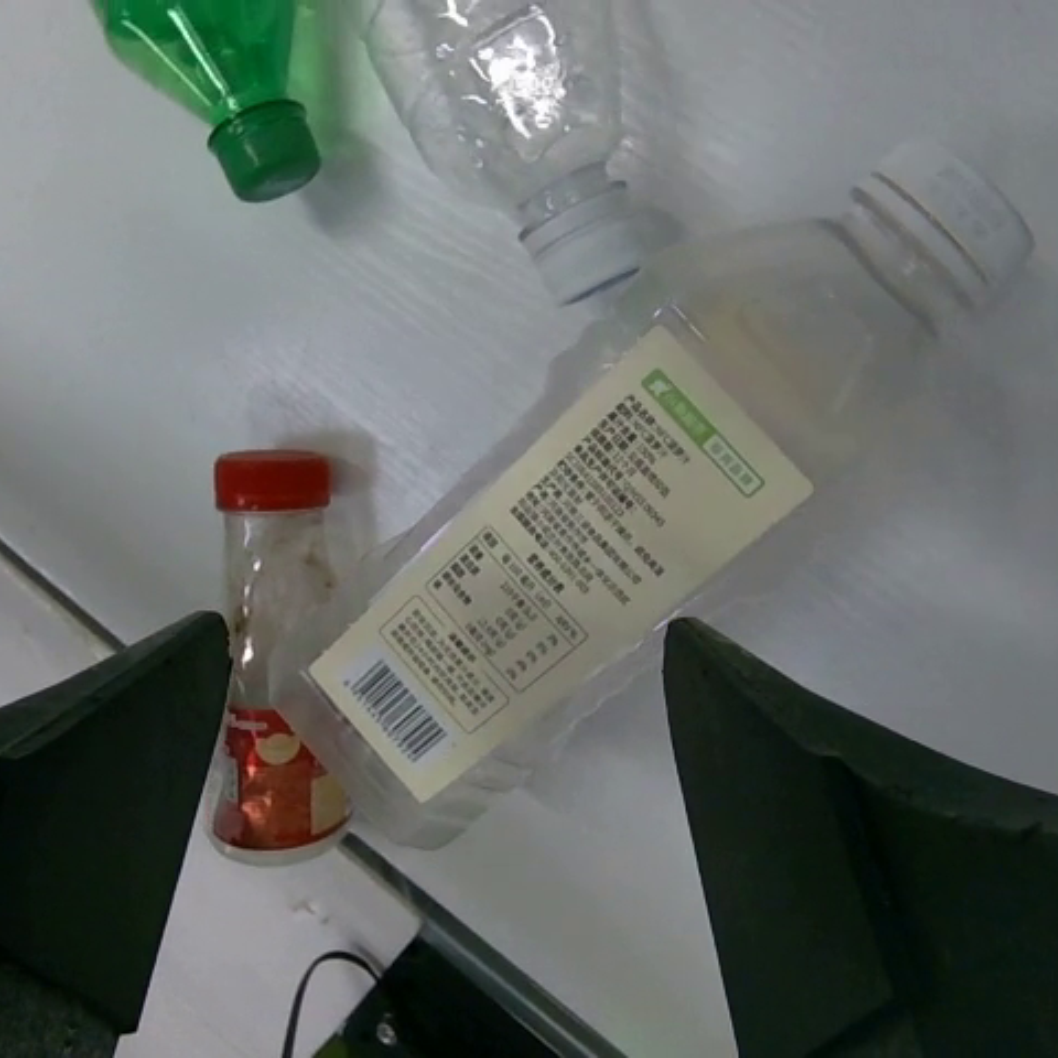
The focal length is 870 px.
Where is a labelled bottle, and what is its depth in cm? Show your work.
Position in the image: (276, 810)
Opposite edges: (277, 450), (277, 865)
Size in the image = 865 − 450 = 415 px
Actual size ≈ 14.9 cm
Depth = focal length × actual size ÷ size in the image = 870 × 14.9 ÷ 415 = 31.2 cm
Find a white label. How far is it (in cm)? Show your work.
Position in the image: (655, 479)
Opposite edges: (483, 492), (623, 652)
Size in the image = √((623 − 483)² + (652 − 492)²) = 213 px
Actual size ≈ 5.2 cm
Depth = focal length × actual size ÷ size in the image = 870 × 5.2 ÷ 213 = 21.2 cm
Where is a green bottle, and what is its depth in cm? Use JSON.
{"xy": [214, 54], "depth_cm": 25.3}
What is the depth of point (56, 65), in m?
0.32
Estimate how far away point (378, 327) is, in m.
0.30
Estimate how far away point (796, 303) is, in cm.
18.7
